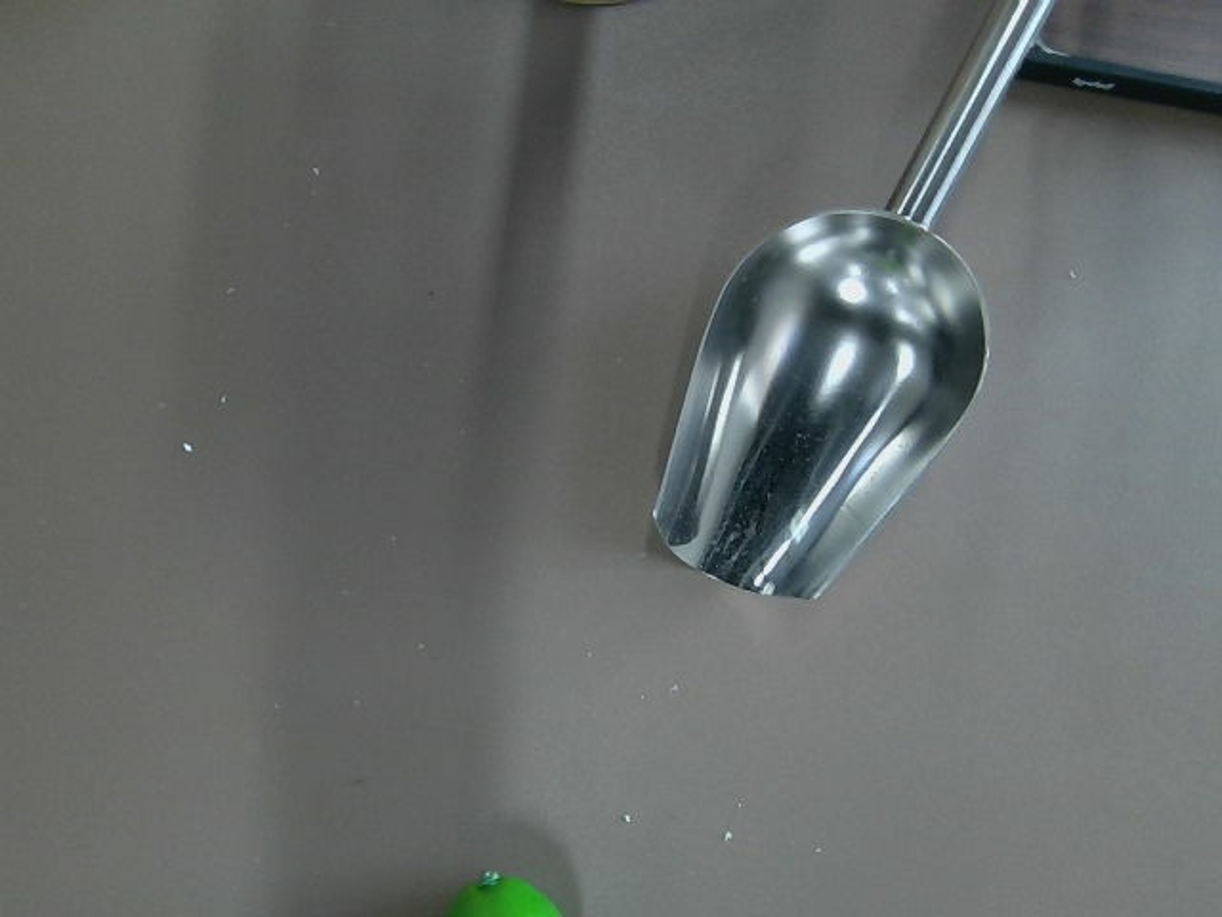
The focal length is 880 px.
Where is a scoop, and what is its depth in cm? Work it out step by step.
Position in the image: (825, 426)
Edges: (788, 228), (986, 360)
Size in pixels = sqrt((986 - 788)^2 + (360 - 228)^2) = 238 px
True size ≈ 8.3 cm
Distance = focal length * true size / size in pixels = 880 * 8.3 / 238 = 30.7 cm
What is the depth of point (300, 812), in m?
0.35
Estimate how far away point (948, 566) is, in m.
0.35
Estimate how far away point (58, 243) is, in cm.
34.1
